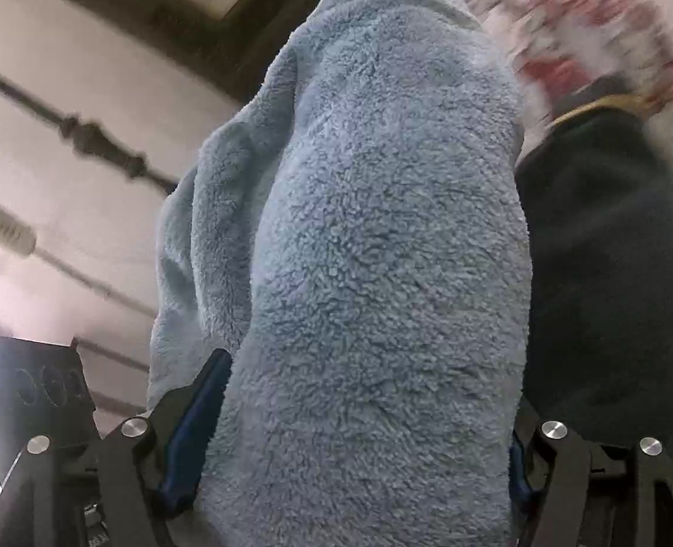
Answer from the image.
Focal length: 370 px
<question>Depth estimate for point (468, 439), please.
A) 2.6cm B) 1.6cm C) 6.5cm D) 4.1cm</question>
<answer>C</answer>
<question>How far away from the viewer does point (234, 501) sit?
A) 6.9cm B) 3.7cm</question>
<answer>A</answer>
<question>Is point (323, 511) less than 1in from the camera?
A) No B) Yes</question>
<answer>A</answer>
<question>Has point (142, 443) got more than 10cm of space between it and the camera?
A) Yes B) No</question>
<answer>B</answer>
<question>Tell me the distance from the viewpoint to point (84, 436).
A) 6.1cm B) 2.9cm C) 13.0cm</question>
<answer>C</answer>
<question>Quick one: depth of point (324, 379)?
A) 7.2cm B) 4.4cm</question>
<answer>A</answer>
